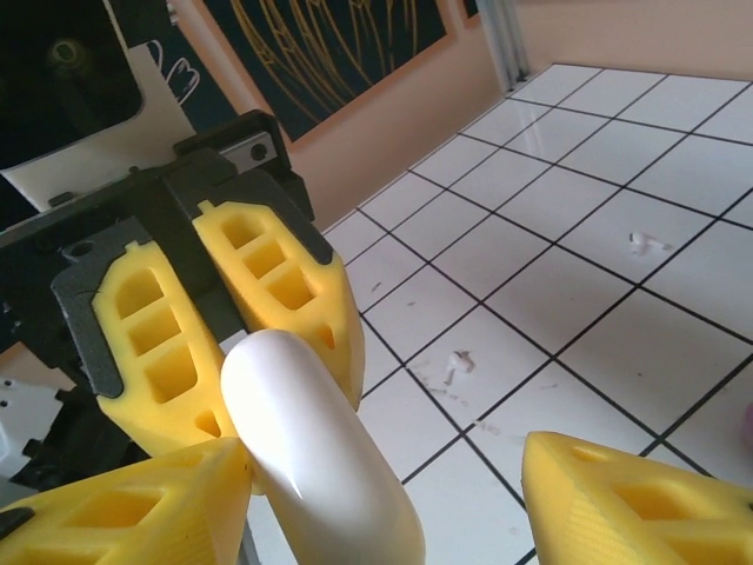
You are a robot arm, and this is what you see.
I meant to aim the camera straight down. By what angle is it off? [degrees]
52°
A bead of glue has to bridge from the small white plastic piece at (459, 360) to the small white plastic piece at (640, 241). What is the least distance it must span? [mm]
179 mm
